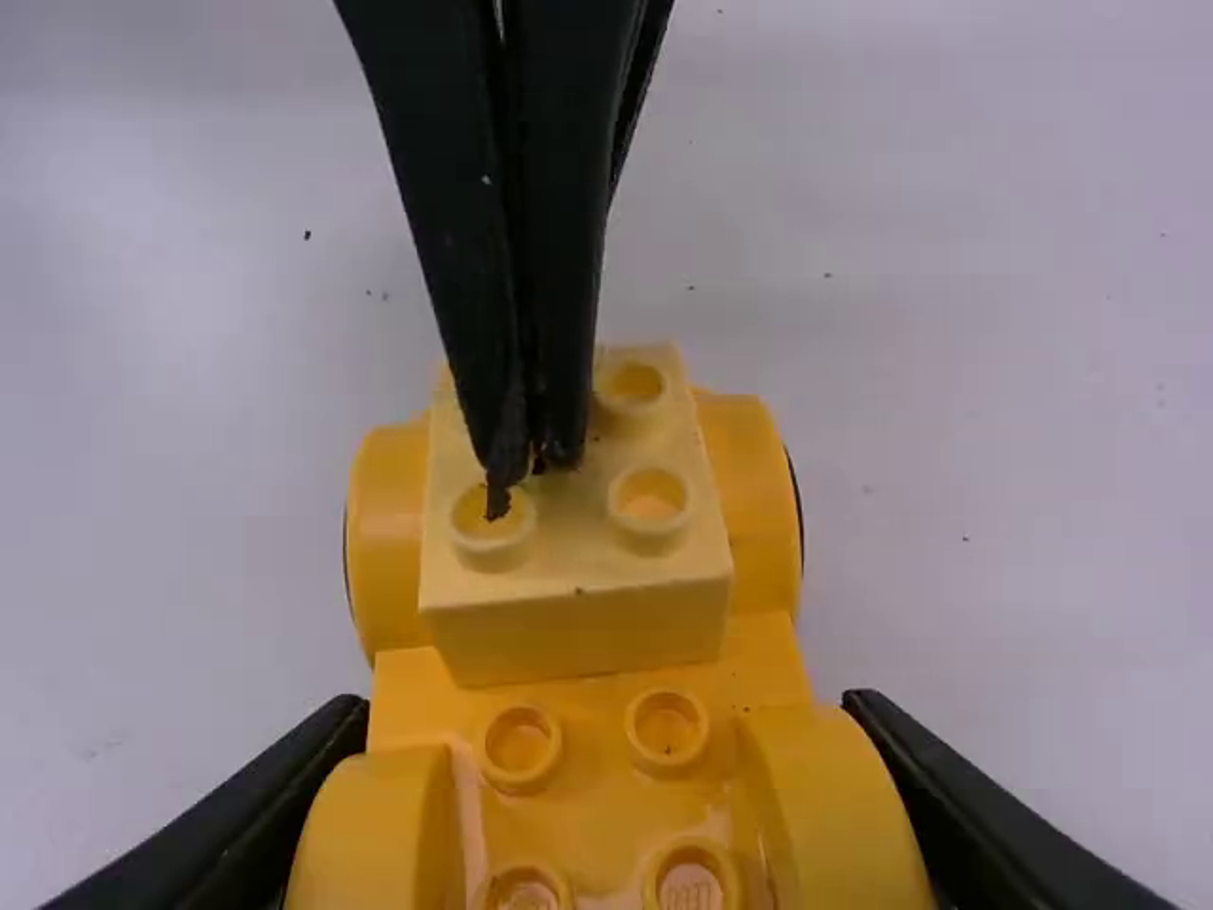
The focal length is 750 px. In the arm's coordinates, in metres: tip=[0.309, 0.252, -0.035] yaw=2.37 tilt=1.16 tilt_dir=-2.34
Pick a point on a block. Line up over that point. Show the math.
Block: at (603, 573)
Where the gripper would land: (614, 736)
Gap right in the picture: about -0.001 m
Gap up in the picture: about 0.008 m
Picture right, in the arm's axes = (cos(yaw), sin(yaw)) = (cos(2.37), sin(2.37)) = (-0.717, 0.697)
Picture up, in the arm's axes = (-sin(yaw), cos(yaw)) = (-0.697, -0.717)
Move = gap right * picture right + gap up * picture up = -0.001 * (-0.717, 0.697) + 0.008 * (-0.697, -0.717) = (-0.005, -0.006) m
New position = tip + move = (0.309, 0.252) + (-0.005, -0.006) = (0.304, 0.246) m
Distance to move = sqrt((-0.005)^2 + (-0.006)^2) = 0.008 m
Lined up before the move (within 0.02 m)? 0.008 < 0.02, so yes
